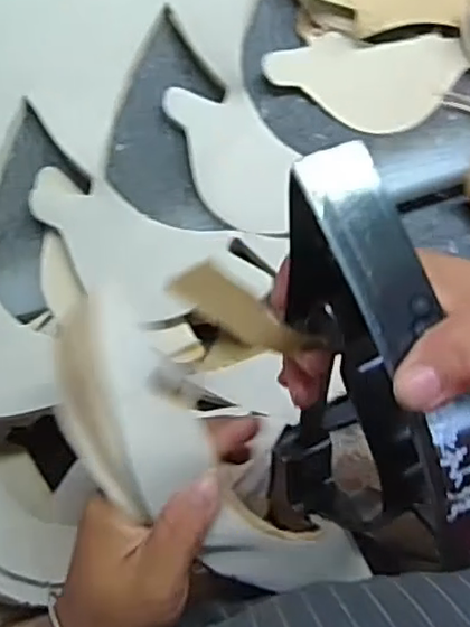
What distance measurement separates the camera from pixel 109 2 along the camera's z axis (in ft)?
1.698

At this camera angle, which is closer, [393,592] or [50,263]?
[393,592]

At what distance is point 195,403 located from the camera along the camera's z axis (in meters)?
0.476

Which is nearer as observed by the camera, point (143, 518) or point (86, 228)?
point (143, 518)

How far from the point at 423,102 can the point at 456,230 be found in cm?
9.7

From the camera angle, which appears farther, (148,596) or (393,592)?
(148,596)

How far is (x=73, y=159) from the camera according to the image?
0.484 meters

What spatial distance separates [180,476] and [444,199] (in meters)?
0.325

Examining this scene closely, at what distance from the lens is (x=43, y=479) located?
478 millimetres

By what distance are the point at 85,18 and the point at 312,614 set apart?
0.424m

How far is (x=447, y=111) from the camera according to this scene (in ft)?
1.714

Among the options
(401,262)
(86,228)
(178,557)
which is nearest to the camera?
(401,262)

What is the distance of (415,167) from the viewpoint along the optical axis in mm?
527

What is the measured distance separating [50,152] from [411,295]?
1.070 feet

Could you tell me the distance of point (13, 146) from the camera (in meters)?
0.506

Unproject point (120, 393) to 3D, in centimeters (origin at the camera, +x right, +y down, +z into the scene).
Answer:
(-5.4, 3.8, 33.8)

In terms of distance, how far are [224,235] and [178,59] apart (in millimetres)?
144

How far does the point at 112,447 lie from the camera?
13.39 inches

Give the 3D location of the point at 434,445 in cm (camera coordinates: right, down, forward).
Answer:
(7.5, 4.9, 27.4)

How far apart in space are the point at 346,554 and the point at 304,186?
194 millimetres

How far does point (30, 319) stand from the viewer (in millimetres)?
474

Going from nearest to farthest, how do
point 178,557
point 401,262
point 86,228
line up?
point 401,262 < point 178,557 < point 86,228

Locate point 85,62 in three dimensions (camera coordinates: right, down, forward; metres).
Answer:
(-0.107, -0.179, 0.511)
